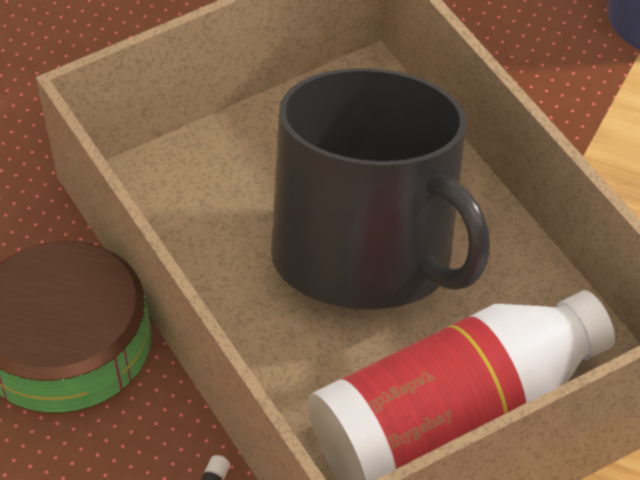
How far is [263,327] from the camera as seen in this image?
3.344 feet

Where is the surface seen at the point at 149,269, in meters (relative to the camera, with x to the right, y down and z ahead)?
(-0.081, 0.014, 0.986)

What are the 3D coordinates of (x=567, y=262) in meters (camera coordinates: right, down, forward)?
(0.124, 0.011, 1.037)

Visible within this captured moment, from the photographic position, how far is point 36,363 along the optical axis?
0.972 m

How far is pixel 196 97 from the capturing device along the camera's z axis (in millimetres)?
1099

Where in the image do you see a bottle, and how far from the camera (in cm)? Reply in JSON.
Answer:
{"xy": [453, 383], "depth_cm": 92.7}

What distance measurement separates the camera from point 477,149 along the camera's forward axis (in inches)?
42.70

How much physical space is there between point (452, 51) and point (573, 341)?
0.183 m

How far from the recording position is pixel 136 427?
3.243ft

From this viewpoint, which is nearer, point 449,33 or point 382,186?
point 382,186

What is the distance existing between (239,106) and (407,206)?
0.604ft

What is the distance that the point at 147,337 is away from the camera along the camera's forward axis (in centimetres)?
100.5

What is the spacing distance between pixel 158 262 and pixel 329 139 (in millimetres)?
123

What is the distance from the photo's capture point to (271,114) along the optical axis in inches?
43.79

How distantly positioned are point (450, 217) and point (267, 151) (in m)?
0.141

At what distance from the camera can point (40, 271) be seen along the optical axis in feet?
3.307

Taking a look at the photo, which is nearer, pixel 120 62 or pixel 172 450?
pixel 172 450
